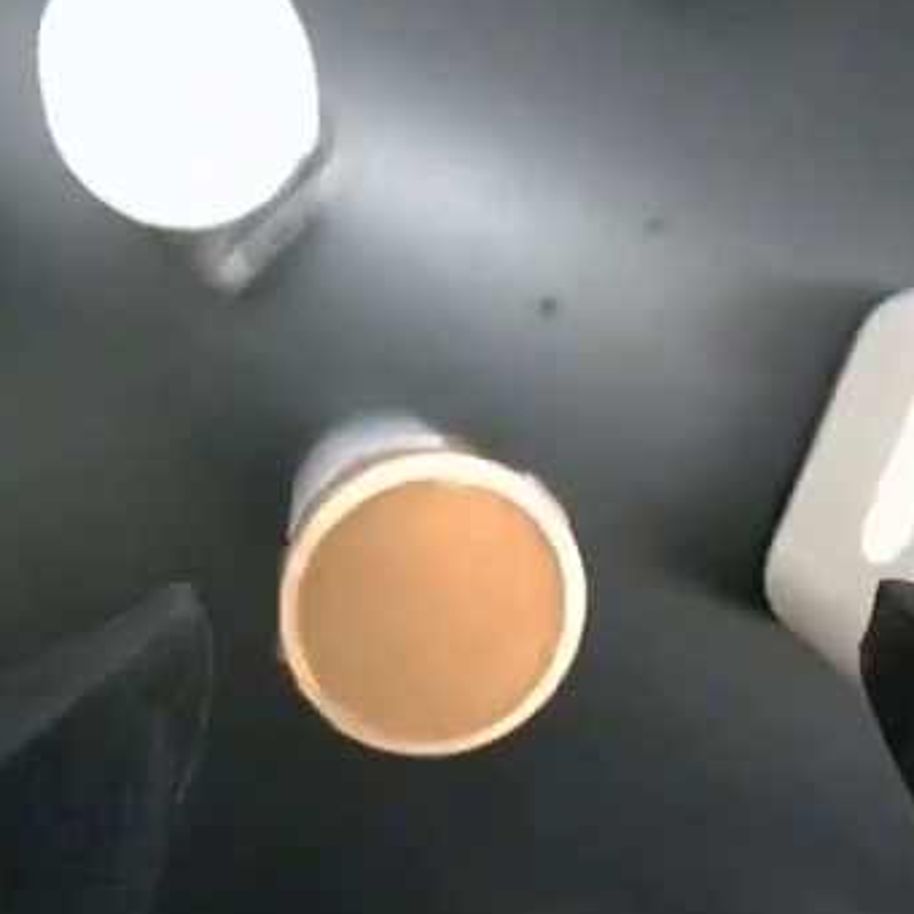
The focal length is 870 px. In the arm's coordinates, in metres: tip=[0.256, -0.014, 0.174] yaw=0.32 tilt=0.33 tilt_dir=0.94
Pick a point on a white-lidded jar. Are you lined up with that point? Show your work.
White-lidded jar: pixel (184, 100)
Spot straight below the gripper: (431, 534)
Offset right in the picture: about -0.041 m
Offset up in the picture: about 0.078 m
Picture right, in the arm's axes = (cos(yaw), sin(yaw)) = (cos(0.32), sin(0.32)) = (0.949, 0.315)
Picture up, in the arm's axes = (-sin(yaw), cos(yaw)) = (-0.315, 0.949)
Move = offset right * picture right + offset up * picture up = -0.041 * (0.949, 0.315) + 0.078 * (-0.315, 0.949) = (-0.063, 0.061) m
New position = tip + move = (0.256, -0.014) + (-0.063, 0.061) = (0.193, 0.047) m
Distance to move = sqrt((-0.063)^2 + 0.061^2) = 0.088 m
Lined up (within 0.02 m)? 0.088 >= 0.02, so no
